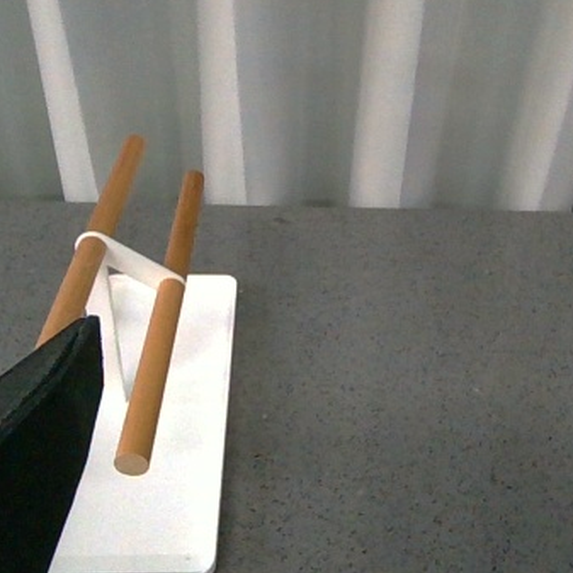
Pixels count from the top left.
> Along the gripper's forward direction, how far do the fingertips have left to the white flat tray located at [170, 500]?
about 17.4 cm
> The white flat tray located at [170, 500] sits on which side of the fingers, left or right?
left
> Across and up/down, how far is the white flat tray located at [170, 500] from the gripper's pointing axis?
9.0 cm left, 27.2 cm down
